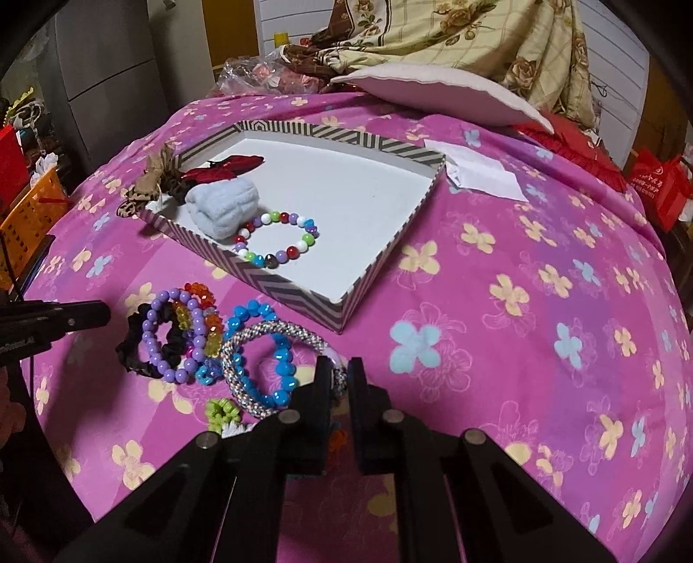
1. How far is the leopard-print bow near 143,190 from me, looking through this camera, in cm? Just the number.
20.7
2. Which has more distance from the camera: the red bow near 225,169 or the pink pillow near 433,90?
pink pillow
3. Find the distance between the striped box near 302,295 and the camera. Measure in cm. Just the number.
14.9
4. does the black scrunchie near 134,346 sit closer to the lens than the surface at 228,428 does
no
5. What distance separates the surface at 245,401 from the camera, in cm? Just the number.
12.2
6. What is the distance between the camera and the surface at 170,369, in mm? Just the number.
145
